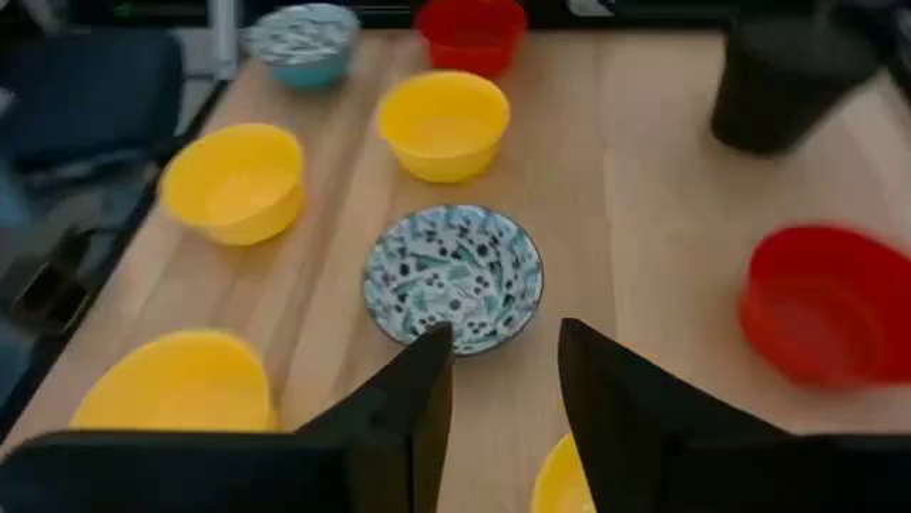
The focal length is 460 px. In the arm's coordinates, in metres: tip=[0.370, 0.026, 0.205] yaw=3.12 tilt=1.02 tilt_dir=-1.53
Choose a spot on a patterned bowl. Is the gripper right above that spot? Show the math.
Patterned bowl: pixel (453, 270)
Spot straight below the gripper: (507, 502)
Offset right in the picture: about -0.029 m
Offset up in the picture: about 0.143 m
Picture right, in the arm's axes = (cos(yaw), sin(yaw)) = (cos(3.12), sin(3.12)) = (-1.000, 0.022)
Picture up, in the arm's axes = (-sin(yaw), cos(yaw)) = (-0.022, -1.000)
Move = offset right * picture right + offset up * picture up = -0.029 * (-1.000, 0.022) + 0.143 * (-0.022, -1.000) = (0.026, -0.144) m
Goal = tip + move = (0.370, 0.026) + (0.026, -0.144) = (0.396, -0.118) m
Length of the move = sqrt(0.026^2 + (-0.144)^2) = 0.146 m
Lined up (within 0.02 m)? 0.146 >= 0.02, so no
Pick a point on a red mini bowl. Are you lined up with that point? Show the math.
Red mini bowl: pixel (827, 294)
Spot straight below the gripper: (507, 502)
Offset right in the picture: about 0.241 m
Offset up in the picture: about 0.132 m
Picture right, in the arm's axes = (cos(yaw), sin(yaw)) = (cos(3.12), sin(3.12)) = (-1.000, 0.022)
Picture up, in the arm's axes = (-sin(yaw), cos(yaw)) = (-0.022, -1.000)
Move = offset right * picture right + offset up * picture up = 0.241 * (-1.000, 0.022) + 0.132 * (-0.022, -1.000) = (-0.244, -0.127) m
Goal = tip + move = (0.370, 0.026) + (-0.244, -0.127) = (0.126, -0.101) m
Length of the move = sqrt((-0.244)^2 + (-0.127)^2) = 0.275 m
Lined up (within 0.02 m)? 0.275 >= 0.02, so no
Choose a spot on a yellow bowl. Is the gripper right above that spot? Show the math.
Yellow bowl: pixel (444, 109)
Spot straight below the gripper: (507, 502)
Offset right in the picture: about -0.040 m
Offset up in the picture: about 0.342 m
Picture right, in the arm's axes = (cos(yaw), sin(yaw)) = (cos(3.12), sin(3.12)) = (-1.000, 0.022)
Picture up, in the arm's axes = (-sin(yaw), cos(yaw)) = (-0.022, -1.000)
Move = offset right * picture right + offset up * picture up = -0.040 * (-1.000, 0.022) + 0.342 * (-0.022, -1.000) = (0.032, -0.343) m
Goal = tip + move = (0.370, 0.026) + (0.032, -0.343) = (0.402, -0.317) m
Length of the move = sqrt(0.032^2 + (-0.343)^2) = 0.344 m
Lined up (within 0.02 m)? 0.344 >= 0.02, so no
